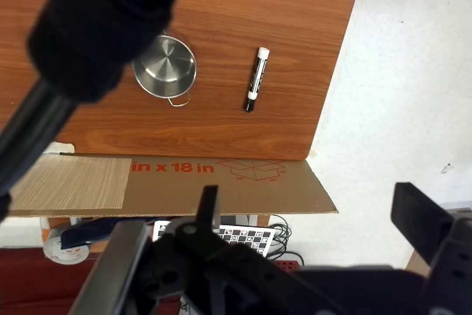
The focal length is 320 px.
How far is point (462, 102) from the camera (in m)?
1.477
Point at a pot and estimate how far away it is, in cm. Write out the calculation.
Location: (155, 87)
Edges: (153, 95), (180, 40)
Size in the image = sqrt((180 - 153)**2 + (95 - 40)**2) = 61 px
True size ~ 10.3 cm
Depth = focal length * true size / size in the image = 320 * 10.3 / 61 = 54.0 cm
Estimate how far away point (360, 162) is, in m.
1.565
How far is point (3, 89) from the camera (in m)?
0.523
